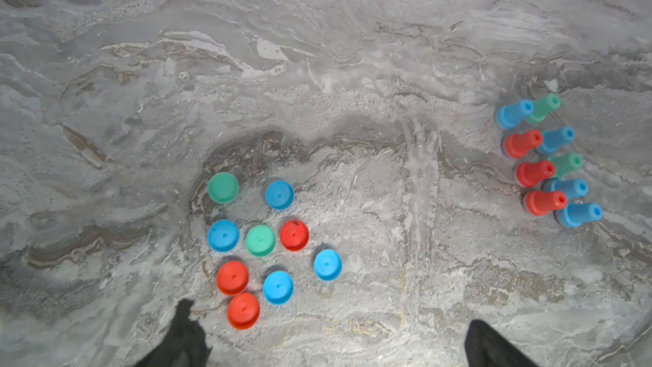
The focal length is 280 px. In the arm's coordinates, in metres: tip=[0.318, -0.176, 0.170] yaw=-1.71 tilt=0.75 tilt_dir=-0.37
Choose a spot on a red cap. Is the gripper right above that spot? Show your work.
Red cap: pixel (244, 311)
Where the gripper would land: (299, 289)
Gap right in the image ~ -0.046 m
Gap up in the image ~ -0.016 m
Image right, in the arm's axes = (cos(yaw), sin(yaw)) = (cos(-1.71), sin(-1.71)) = (-0.139, -0.990)
Image up, in the arm's axes = (-sin(yaw), cos(yaw)) = (0.990, -0.139)
Move = gap right * image right + gap up * image up = -0.046 * (-0.139, -0.990) + (-0.016) * (0.990, -0.139) = (-0.009, 0.048) m
New position = tip + move = (0.318, -0.176) + (-0.009, 0.048) = (0.309, -0.128) m
Distance to move = sqrt((-0.009)**2 + 0.048**2) = 0.049 m
Lined up (within 0.02 m)? 0.049 >= 0.02, so no
